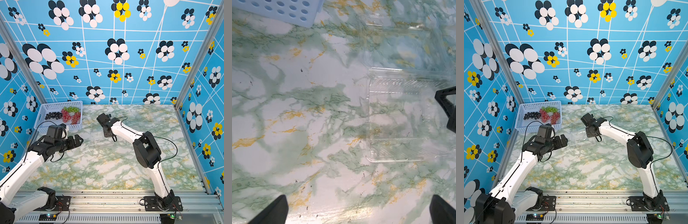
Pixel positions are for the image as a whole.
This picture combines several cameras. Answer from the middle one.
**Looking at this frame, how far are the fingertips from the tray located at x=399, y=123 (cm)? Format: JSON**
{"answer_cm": 24.6}

